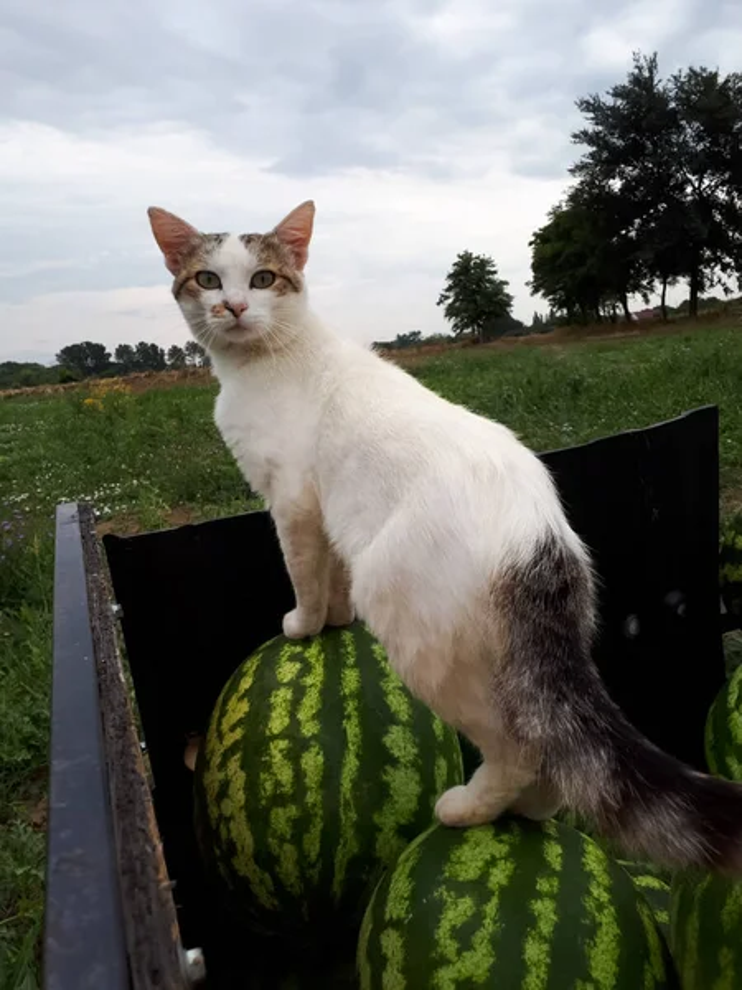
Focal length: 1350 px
I'm about to grab the watermelon @ (317, 781). How wide is it? -> 21.2 cm
Need depth of the watermelon @ (317, 781) from the camera. -> 117.3 cm
I want to know how far the striped watermelon @ (510, 914) is from the camera. -> 100.9 cm
